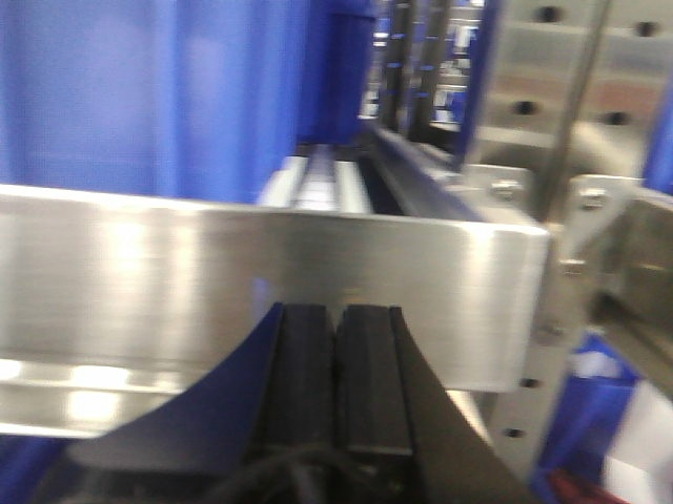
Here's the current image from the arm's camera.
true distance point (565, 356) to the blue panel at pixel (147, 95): 0.336 metres
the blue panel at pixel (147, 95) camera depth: 0.197 metres
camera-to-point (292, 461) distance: 0.064 metres
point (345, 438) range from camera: 0.073 metres
